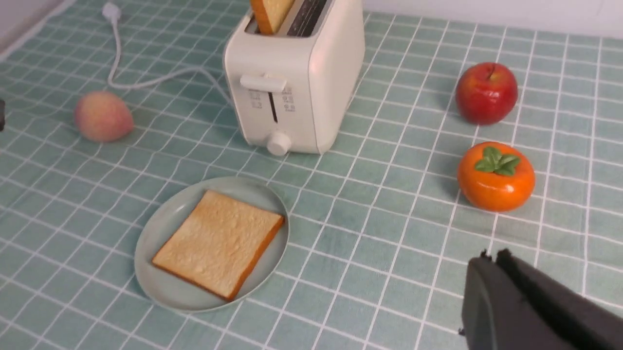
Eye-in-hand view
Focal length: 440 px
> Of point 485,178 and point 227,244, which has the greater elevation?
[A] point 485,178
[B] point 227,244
A
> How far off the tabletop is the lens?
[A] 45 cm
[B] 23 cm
A
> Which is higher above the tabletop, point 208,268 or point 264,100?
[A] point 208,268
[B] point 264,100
B
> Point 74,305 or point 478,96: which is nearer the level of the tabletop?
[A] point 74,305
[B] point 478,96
A
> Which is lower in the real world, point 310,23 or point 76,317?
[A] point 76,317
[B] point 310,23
A
